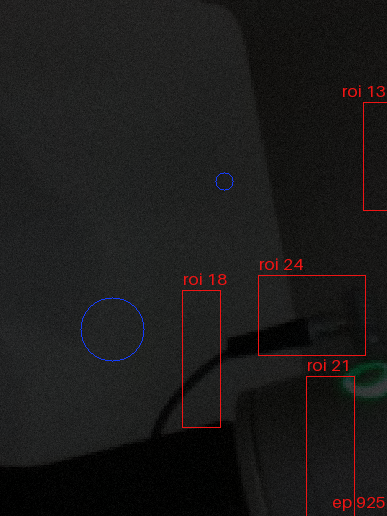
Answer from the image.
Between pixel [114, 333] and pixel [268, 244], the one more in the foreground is pixel [114, 333].
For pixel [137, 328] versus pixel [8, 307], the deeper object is pixel [137, 328].
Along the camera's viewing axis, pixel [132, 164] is 56.2 centimetres out.
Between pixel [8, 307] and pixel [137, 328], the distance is 10.6 centimetres.
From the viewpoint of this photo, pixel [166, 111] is 60.3 centimetres away.
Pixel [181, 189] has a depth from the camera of 60.0 centimetres.
